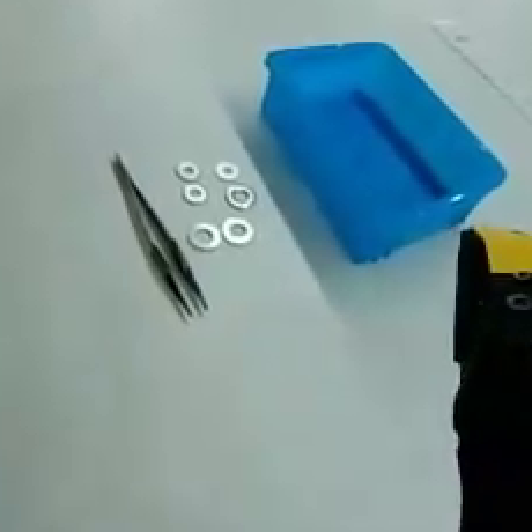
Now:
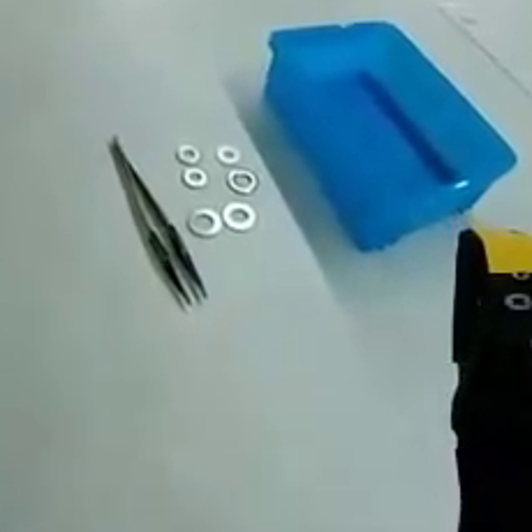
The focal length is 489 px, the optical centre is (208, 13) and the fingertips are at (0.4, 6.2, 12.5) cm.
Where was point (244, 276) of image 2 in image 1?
[242, 288]
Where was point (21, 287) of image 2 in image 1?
[26, 298]
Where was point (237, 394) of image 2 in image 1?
[236, 400]
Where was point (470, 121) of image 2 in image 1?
[462, 138]
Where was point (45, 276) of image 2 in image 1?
[48, 287]
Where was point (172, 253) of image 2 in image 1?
[173, 266]
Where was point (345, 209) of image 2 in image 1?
[340, 223]
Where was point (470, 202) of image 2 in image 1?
[462, 215]
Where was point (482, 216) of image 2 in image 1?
[480, 220]
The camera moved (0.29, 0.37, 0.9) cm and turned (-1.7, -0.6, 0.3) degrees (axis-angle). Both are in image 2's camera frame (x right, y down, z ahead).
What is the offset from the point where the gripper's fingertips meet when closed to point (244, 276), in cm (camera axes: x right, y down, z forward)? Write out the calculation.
Same point in image 1: (242, 288)
Lens distortion: too large to triangulate
Estimated depth ~ 23.9 cm
Right of the camera ~ 1.9 cm
Down from the camera ~ 14.3 cm
From the fingertips = (right, down, depth) - fingertips = (1.9, 14.3, 23.9) - (0.4, 6.2, 12.5) = (1.5, 8.1, 11.4) cm
Between the fingers? no
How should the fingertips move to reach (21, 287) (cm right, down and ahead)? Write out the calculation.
Same point in image 1: (26, 298)
Lens distortion: large, but it has little effect on this depth
With the camera's turn undone = (26, 298) rotated by (1.7, 0.6, -0.3) degrees = (36, 279)
Disparity in x = 36 - 21 = 15 px
Pixels from centre = 36 - 208 = -172 px
Depth = (focal length * move right - pixels from centre * move ahead) / disparity = (489 * 0.29 - (-172) * 0.9) / 15 = (141.81 - (-154.8)) / 15 = 296.61 / 15 = 19.8 cm
Right of the camera ~ -9.1 cm
Down from the camera ~ 13.3 cm
From the fingertips = (right, down, depth) - fingertips = (-9.1, 13.3, 19.8) - (0.4, 6.2, 12.5) = (-9.5, 7.1, 7.3) cm
Between the fingers? no
